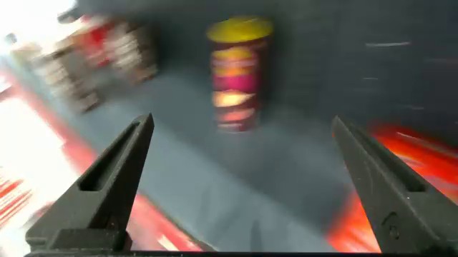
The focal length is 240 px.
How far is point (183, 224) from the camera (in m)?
0.363
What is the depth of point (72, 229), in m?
0.062
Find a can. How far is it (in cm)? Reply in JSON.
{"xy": [237, 35], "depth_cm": 37.1}
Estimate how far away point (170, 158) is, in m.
0.453
